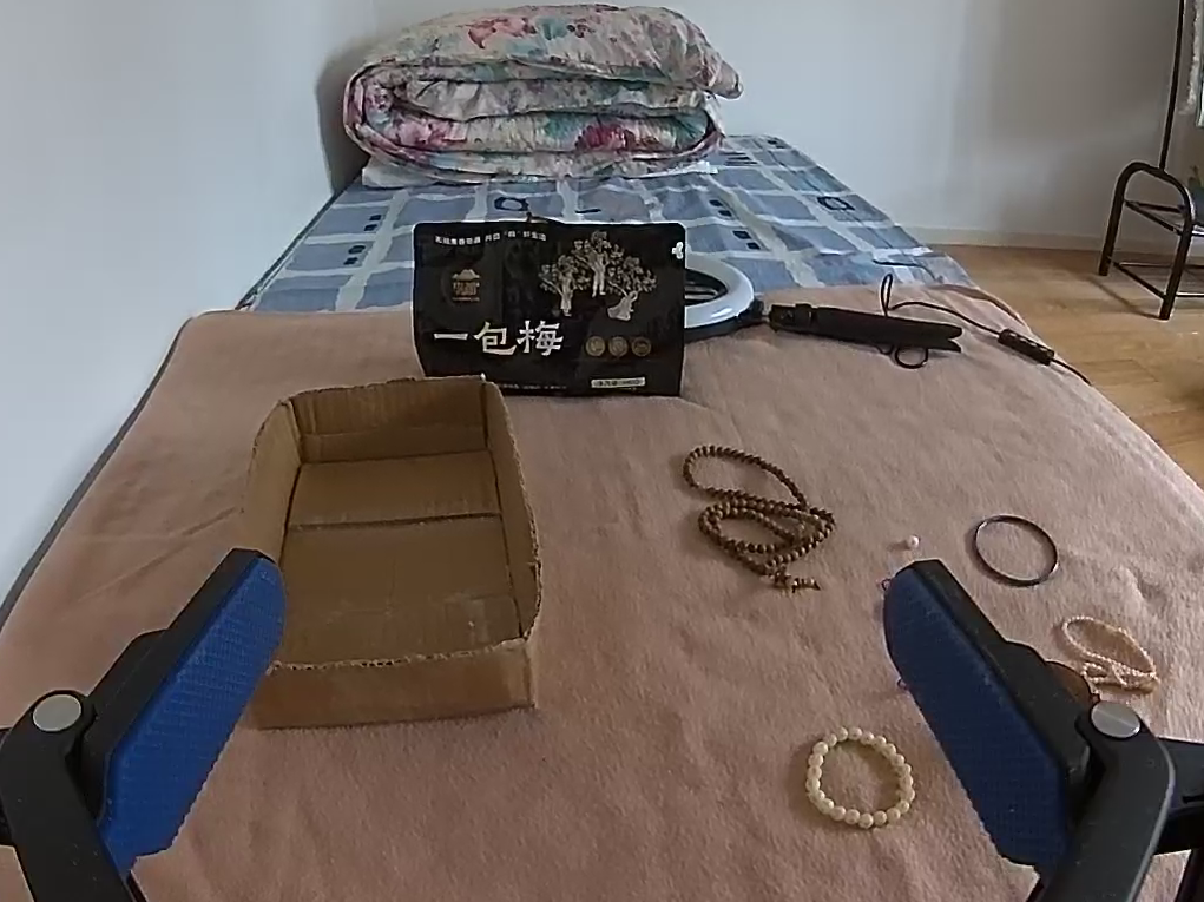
<question>To get to the black snack bag near (x=531, y=304), what vertical direction in the photo does the cardboard box near (x=387, y=501) need to move in?</question>
<answer>up</answer>
<question>Is the gripper opening of 10 inches wide enough to fit around the black snack bag near (x=531, y=304)? (Y/N)</question>
<answer>Y</answer>
<question>Right or left: which way would the cardboard box near (x=387, y=501) need to move to be horizontally centred in the frame?</question>
<answer>right</answer>
